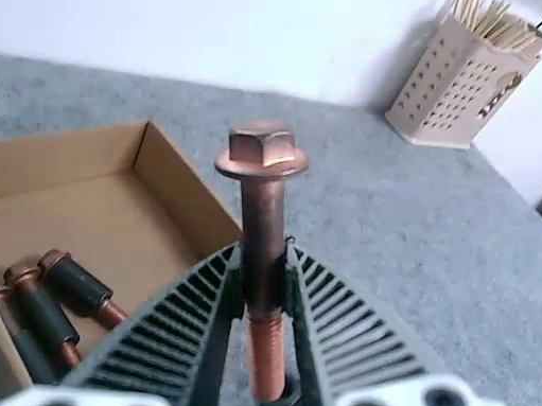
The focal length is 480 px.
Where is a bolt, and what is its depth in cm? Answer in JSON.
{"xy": [72, 283], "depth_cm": 27.8}
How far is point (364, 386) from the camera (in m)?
0.080
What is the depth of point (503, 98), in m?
0.658
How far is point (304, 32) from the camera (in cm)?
53.7
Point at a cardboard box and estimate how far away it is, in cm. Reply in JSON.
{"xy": [109, 195], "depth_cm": 36.0}
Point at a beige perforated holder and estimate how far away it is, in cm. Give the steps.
Location: (464, 78)
Endpoints: (426, 145), (489, 44)
Size in pixels = √((489 - 426)² + (145 - 44)²) = 119 px
Actual size ≈ 15.2 cm
Distance from the camera = focal length · actual size / size in pixels = 480 · 15.2 / 119 = 61.3 cm
